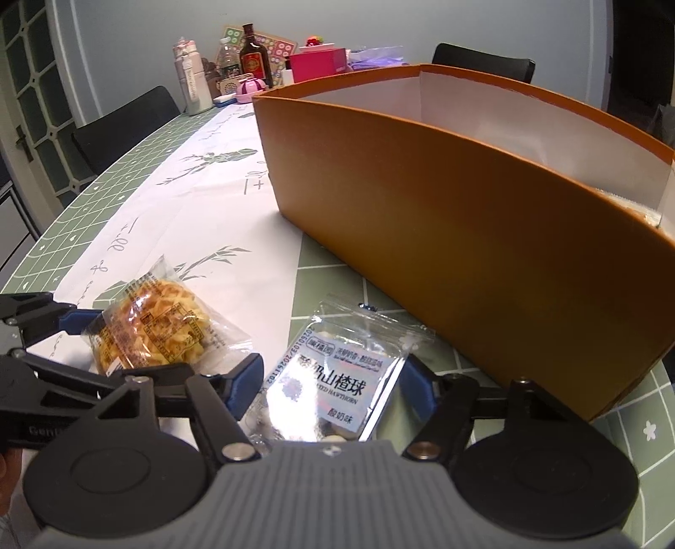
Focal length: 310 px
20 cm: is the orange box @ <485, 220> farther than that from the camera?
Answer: No.
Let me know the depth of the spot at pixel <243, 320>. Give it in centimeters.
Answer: Approx. 20.0 cm.
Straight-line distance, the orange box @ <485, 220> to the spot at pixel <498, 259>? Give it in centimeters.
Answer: Approx. 1.7 cm.
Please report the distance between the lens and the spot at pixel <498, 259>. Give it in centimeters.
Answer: Approx. 11.2 cm.
